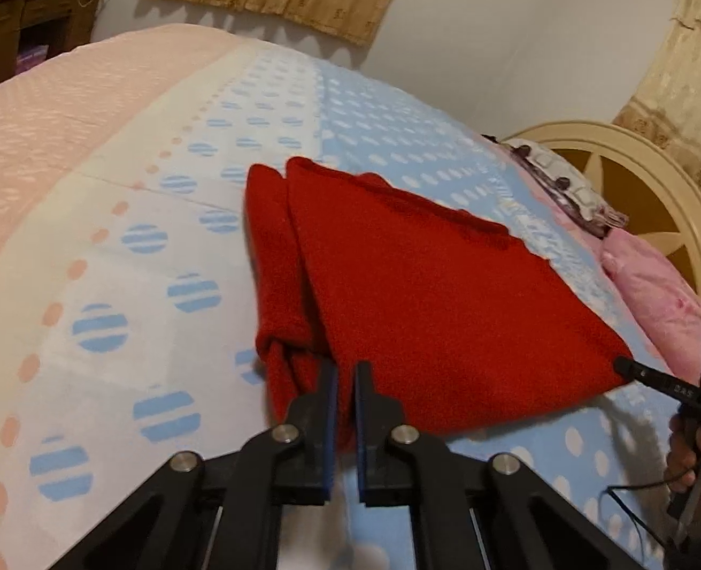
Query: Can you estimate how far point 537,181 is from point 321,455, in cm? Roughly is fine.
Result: 138 cm
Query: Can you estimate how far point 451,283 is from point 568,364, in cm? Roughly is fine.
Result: 14 cm
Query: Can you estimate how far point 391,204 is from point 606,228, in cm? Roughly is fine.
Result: 123 cm
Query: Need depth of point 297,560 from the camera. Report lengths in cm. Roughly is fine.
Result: 10 cm
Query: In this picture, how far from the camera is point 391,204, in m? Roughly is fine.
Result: 0.31 m
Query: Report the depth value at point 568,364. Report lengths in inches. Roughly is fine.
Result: 10 in
